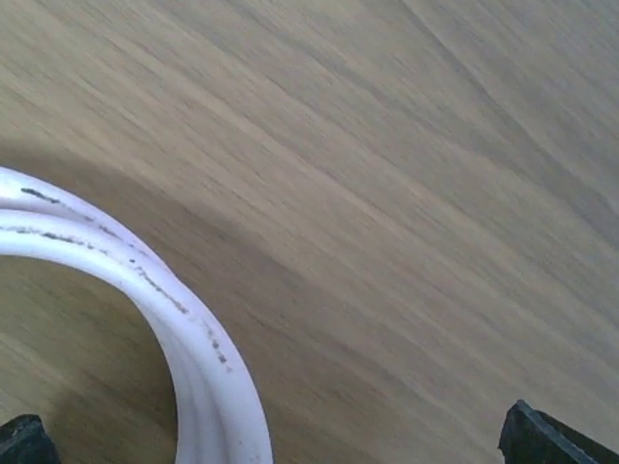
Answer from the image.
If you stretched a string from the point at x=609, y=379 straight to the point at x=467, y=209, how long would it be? About 58 millimetres, straight-line.
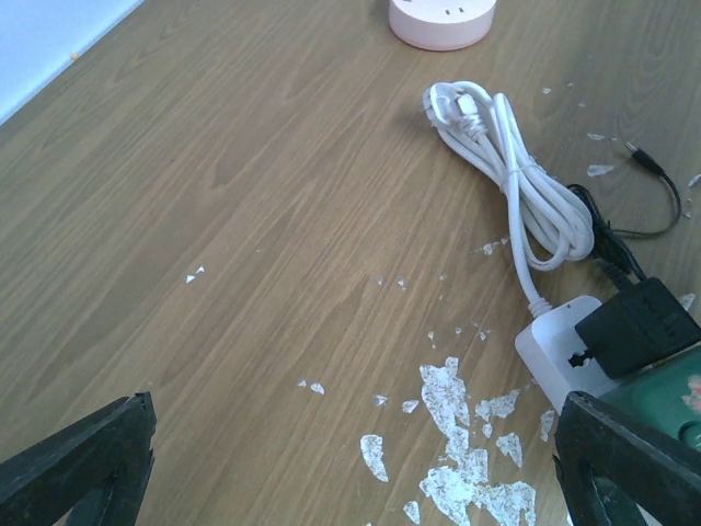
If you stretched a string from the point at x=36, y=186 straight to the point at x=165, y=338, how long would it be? About 193 millimetres, straight-line.
